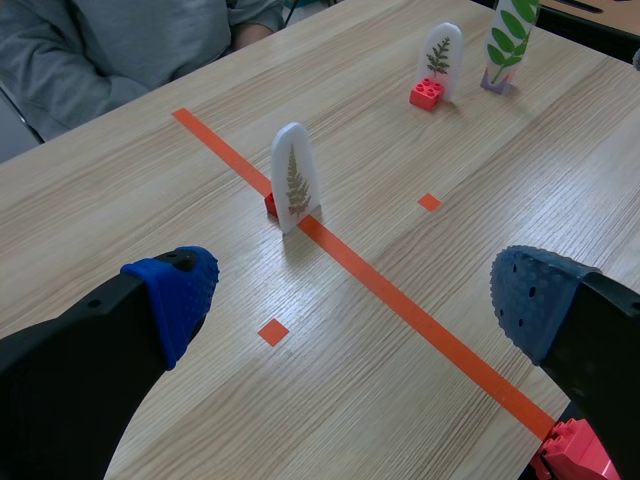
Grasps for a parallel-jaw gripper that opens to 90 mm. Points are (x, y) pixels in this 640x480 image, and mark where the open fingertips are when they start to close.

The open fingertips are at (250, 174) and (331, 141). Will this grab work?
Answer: Yes

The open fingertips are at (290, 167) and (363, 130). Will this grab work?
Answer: No

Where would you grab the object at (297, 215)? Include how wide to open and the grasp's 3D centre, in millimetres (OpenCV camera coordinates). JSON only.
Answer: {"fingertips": [[262, 185], [318, 132]], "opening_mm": 79, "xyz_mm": [-28, -80, 347]}

